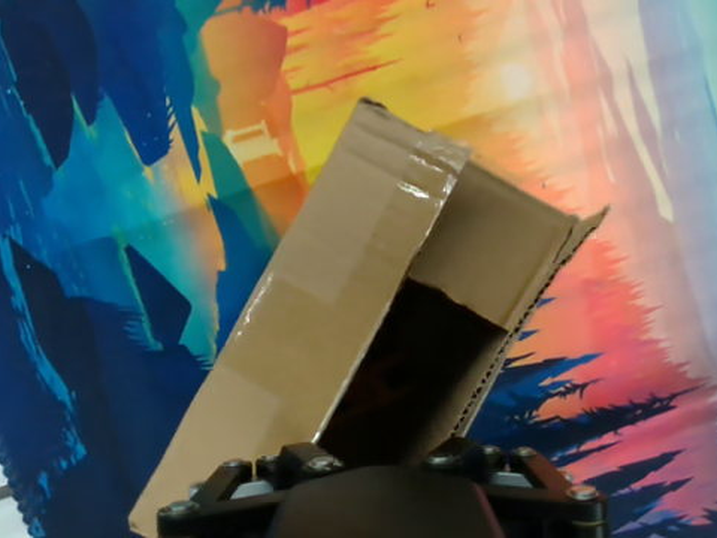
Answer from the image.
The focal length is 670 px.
How far do you reckon the surface at (x=227, y=453) is from the surface at (x=11, y=492), in inches?
Answer:
9
If I drew a straight line from the surface at (x=398, y=84) to the surface at (x=556, y=434), how long would it be, in inches?
Answer:
10
What's the distance to the surface at (x=39, y=426) from the camera position, in inches?
Answer:
17
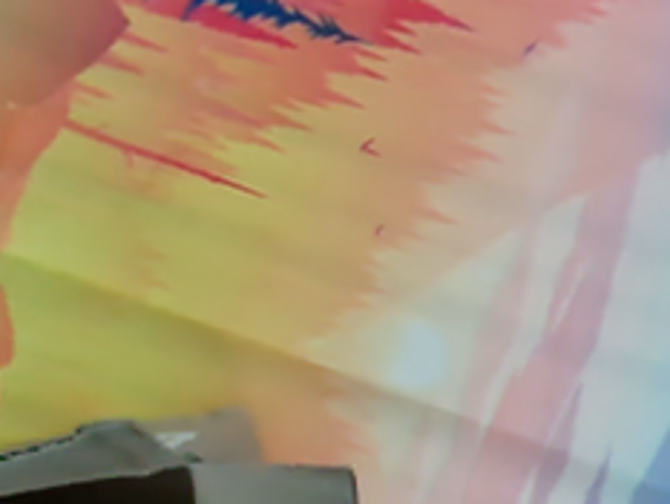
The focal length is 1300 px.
How far do you reckon the surface at (x=50, y=324) is from the surface at (x=501, y=390), in inches?
Answer:
6
If I drew a straight line from the surface at (x=565, y=27) to the surface at (x=605, y=96), how long would it be, in inches?
Answer:
1
What's the distance to the surface at (x=565, y=27) from the camera position, in inches?
Answer:
17
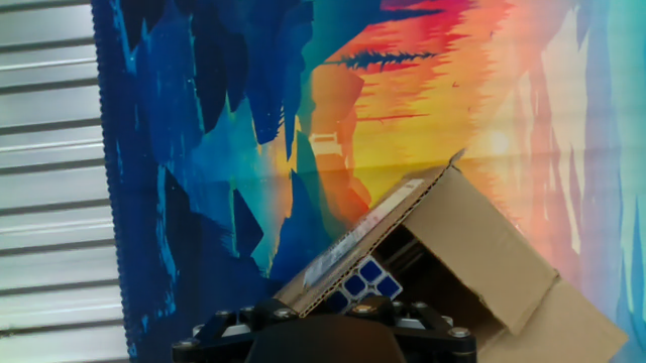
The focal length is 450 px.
How far do you reckon the surface at (x=10, y=94) is from the surface at (x=380, y=180), in inches?
Answer:
15
If I drew a straight line from the surface at (x=629, y=185) to the surface at (x=115, y=314), how long would it be, in inches?
Answer:
20
What's the distance to the surface at (x=258, y=66) from the camera position, in inches?
Answer:
18
